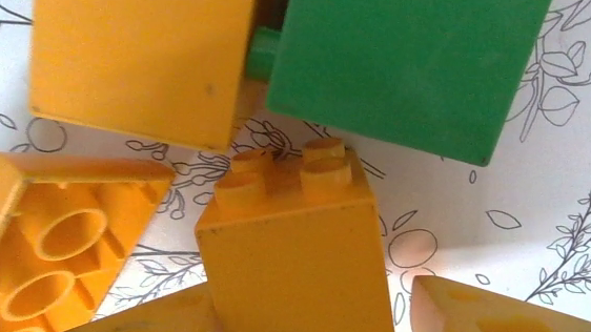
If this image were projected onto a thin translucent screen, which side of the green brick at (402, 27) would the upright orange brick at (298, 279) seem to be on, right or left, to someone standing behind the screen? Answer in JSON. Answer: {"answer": "right"}
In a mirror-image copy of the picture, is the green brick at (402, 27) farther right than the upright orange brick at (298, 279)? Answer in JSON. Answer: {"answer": "no"}
